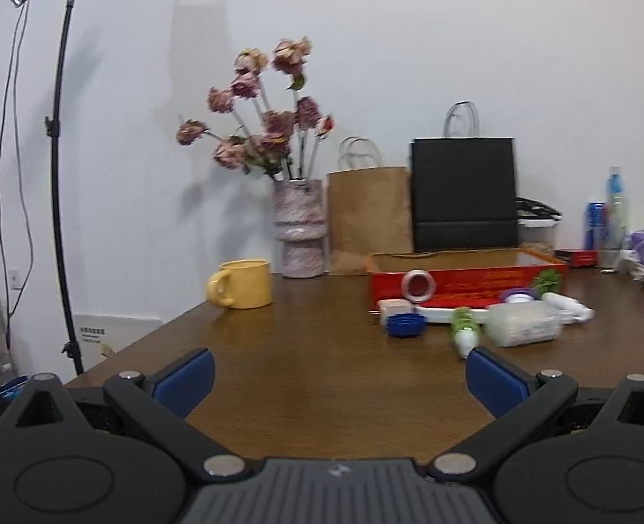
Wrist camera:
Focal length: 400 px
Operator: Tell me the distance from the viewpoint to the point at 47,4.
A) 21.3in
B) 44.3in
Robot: B) 44.3in
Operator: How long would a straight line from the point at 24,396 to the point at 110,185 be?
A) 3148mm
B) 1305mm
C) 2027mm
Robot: B) 1305mm
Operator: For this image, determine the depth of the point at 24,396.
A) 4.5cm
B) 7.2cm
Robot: B) 7.2cm
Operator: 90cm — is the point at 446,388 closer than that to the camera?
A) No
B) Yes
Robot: B) Yes
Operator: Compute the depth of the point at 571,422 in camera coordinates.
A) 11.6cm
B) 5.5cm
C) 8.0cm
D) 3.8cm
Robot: C) 8.0cm
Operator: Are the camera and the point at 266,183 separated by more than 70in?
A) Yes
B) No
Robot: B) No
